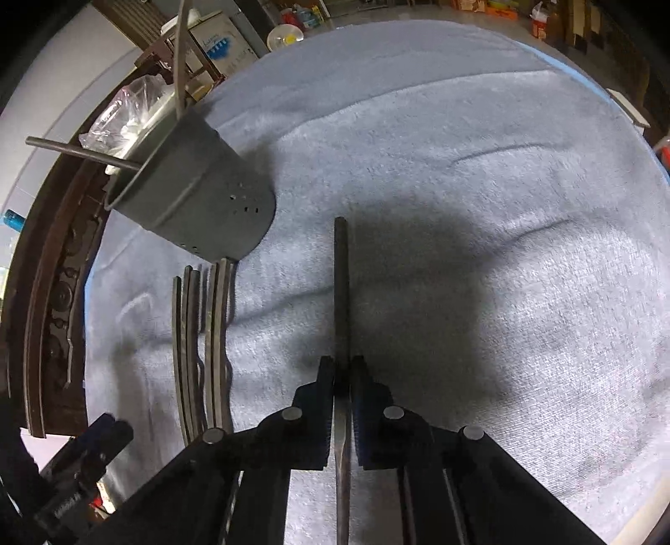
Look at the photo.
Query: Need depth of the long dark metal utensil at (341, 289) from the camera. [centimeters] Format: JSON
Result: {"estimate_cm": 13.7}
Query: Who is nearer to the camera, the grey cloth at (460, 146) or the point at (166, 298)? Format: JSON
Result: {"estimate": "grey cloth at (460, 146)"}
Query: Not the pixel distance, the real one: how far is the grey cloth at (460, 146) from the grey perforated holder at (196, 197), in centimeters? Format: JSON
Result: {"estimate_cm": 17.2}
